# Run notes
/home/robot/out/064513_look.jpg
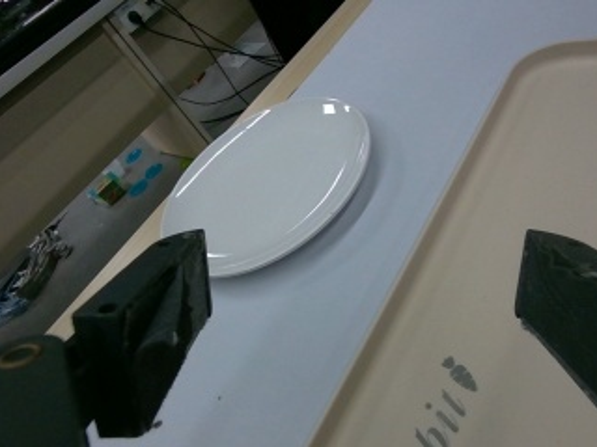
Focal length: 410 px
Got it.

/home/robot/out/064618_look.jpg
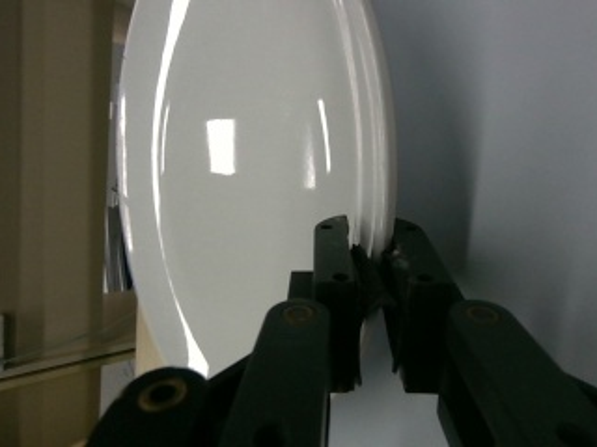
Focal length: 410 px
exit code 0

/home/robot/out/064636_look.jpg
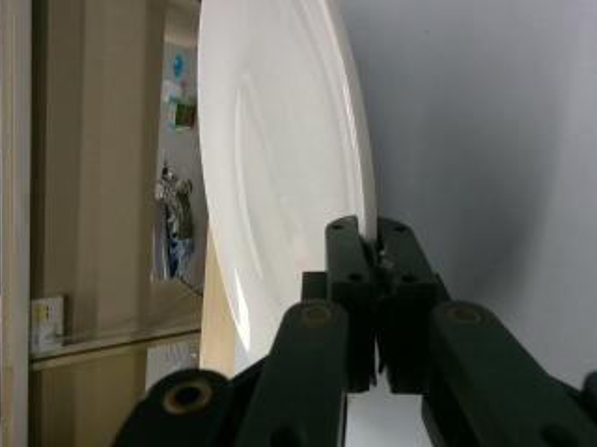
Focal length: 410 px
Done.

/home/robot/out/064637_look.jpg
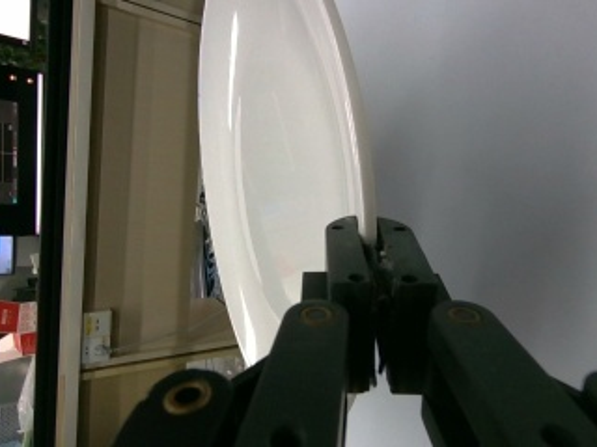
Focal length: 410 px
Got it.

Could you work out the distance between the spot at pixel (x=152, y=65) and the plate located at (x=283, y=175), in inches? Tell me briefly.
Somewhere around 52.1 inches.

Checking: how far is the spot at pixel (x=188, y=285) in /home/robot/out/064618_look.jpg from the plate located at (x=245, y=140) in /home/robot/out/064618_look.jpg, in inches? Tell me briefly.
About 3.4 inches apart.

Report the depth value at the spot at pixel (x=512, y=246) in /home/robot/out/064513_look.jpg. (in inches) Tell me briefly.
Approximately 8.5 inches.

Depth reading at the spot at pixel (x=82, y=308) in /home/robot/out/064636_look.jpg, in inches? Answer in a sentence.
The depth is 50.6 inches.

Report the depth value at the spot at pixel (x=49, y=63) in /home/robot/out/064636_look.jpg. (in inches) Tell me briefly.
Estimated at 46.1 inches.

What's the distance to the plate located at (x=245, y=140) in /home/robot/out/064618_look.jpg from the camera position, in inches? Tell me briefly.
7.0 inches.

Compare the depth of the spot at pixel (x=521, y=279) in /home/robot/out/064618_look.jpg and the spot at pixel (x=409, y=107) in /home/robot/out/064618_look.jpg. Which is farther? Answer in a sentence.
The spot at pixel (x=409, y=107) in /home/robot/out/064618_look.jpg is the more distant one.

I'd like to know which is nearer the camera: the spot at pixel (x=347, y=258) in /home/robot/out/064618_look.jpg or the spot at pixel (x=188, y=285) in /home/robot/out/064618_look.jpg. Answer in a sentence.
The spot at pixel (x=347, y=258) in /home/robot/out/064618_look.jpg is in front.

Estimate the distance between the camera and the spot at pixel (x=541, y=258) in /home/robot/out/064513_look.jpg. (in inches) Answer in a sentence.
I'd say 3.1 inches.

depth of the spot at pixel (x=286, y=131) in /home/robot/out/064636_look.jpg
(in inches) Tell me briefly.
Depth: 7.4 inches.

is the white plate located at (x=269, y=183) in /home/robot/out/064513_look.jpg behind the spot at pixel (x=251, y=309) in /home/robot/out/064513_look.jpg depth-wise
Yes.

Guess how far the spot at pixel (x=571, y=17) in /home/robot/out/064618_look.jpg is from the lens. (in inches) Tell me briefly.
Maybe 3.3 inches.

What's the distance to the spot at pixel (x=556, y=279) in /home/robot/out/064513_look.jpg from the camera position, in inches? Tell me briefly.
Roughly 2.9 inches.

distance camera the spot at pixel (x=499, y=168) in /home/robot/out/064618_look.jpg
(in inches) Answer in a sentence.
It's about 3.8 inches away.

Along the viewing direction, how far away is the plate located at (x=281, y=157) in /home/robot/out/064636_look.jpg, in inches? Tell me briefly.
Roughly 7.7 inches from the viewpoint.

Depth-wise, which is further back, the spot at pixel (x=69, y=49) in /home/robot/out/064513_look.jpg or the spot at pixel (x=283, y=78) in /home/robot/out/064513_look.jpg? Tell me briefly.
Probably the spot at pixel (x=69, y=49) in /home/robot/out/064513_look.jpg.

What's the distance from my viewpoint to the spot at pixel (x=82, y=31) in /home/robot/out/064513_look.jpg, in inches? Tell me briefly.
Depth: 51.5 inches.

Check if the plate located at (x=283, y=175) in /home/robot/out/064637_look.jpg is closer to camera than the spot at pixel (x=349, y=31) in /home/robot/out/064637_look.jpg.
Yes.

